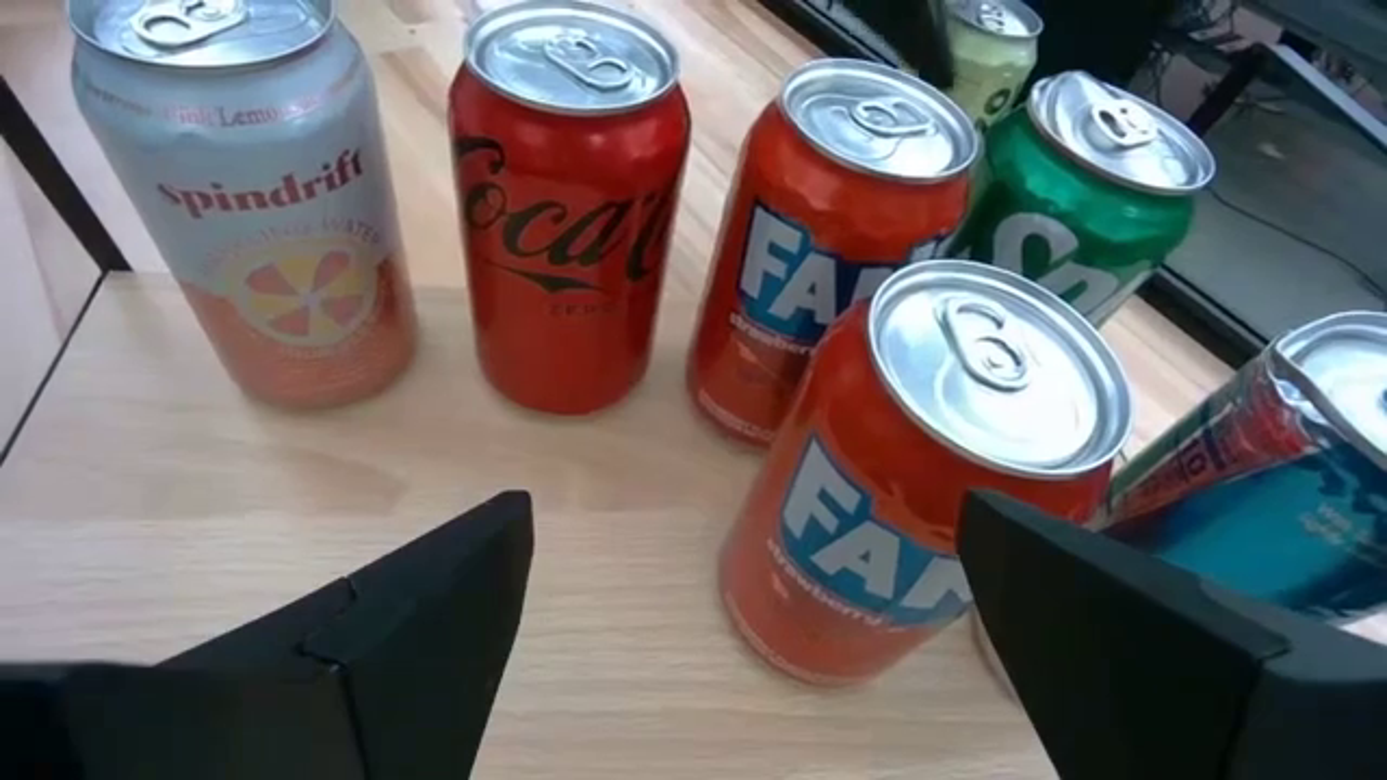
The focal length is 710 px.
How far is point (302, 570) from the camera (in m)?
0.208
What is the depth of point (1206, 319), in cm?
41.8
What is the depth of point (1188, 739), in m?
0.065
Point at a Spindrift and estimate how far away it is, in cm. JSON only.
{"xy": [248, 196], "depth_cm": 16.9}
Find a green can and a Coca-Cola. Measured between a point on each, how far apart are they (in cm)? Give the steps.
Green can: pixel (1106, 185), depth ≈ 19.2 cm
Coca-Cola: pixel (568, 206), depth ≈ 17.8 cm
Offset in the image plane ≈ 14.5 cm
Depth offset = 19.2 - 17.8 = 1.4 cm
Total distance = √(offset in the image plane² + depth offset²) = √(14.5² + 1.4²) = 14.6 cm
